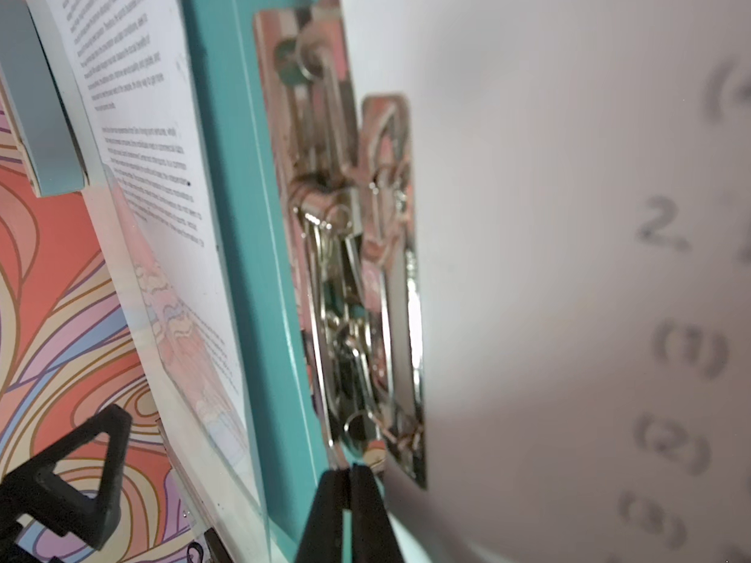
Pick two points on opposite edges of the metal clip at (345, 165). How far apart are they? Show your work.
Real span ≈ 7.9 cm
Edges: (321, 8), (390, 452)
Apparent span = √((390 - 321)² + (452 - 8)²) = 449 px
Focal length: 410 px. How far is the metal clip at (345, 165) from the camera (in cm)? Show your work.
Distance from the camera = focal length × real span / apparent span = 410 × 7.9 / 449 = 7.2 cm
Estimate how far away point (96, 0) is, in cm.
16.4
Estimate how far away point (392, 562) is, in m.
0.065
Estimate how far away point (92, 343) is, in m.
0.535
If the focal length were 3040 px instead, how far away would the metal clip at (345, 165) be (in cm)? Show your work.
Distance from the camera = focal length × real span / apparent span = 3040 × 7.9 / 449 = 53.5 cm
